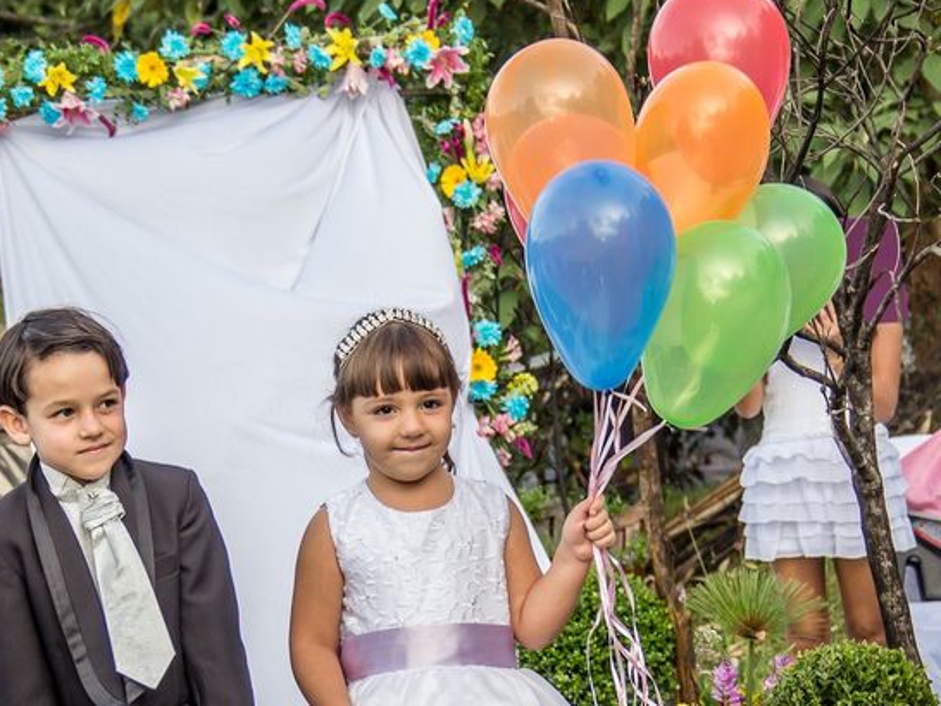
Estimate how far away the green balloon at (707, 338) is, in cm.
258.2
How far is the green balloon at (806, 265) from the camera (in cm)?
279.1
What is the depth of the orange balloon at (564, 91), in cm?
281.6
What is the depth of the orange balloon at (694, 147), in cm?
266.8
